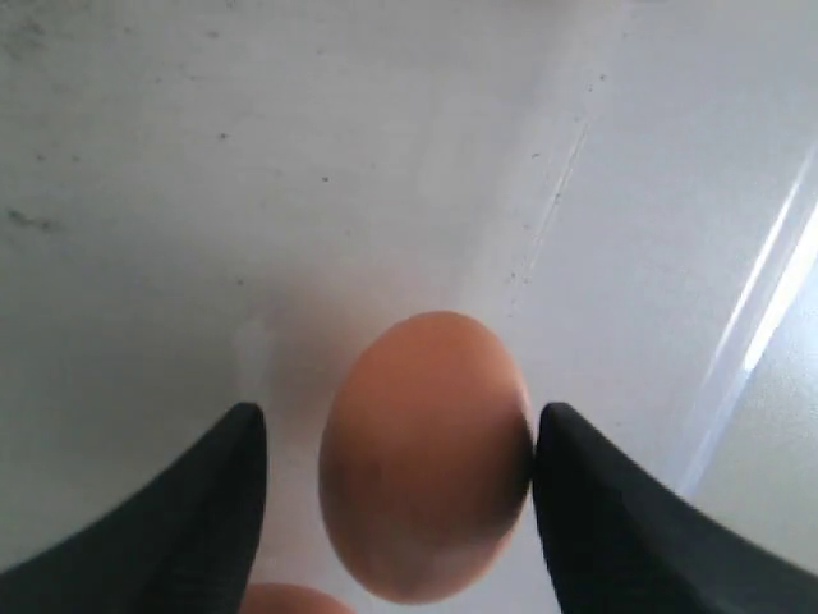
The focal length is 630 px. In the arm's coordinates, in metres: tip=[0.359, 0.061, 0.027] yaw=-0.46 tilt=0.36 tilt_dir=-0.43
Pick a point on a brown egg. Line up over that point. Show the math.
Brown egg: at (424, 467)
Going straight down, the gripper lands at: (404, 447)
Offset right in the image ≈ -0.002 m
Offset up in the image ≈ 0.006 m (measured in the arm's xy plane; from this camera angle, the point appears below the landing spot)
Image right, in the arm's axes = (cos(yaw), sin(yaw)) = (cos(-0.46), sin(-0.46)) = (0.896, -0.444)
Image up, in the arm's axes = (-sin(yaw), cos(yaw)) = (0.444, 0.896)
Move = offset right · image right + offset up · image up = -0.002 · (0.896, -0.444) + 0.006 · (0.444, 0.896) = (0.001, 0.006) m
New position = tip + move = (0.359, 0.061) + (0.001, 0.006) = (0.360, 0.067) m
Distance to move = √(0.001² + 0.006²) = 0.006 m
Lined up before moving (within 0.02 m)? 0.006 < 0.02, so yes
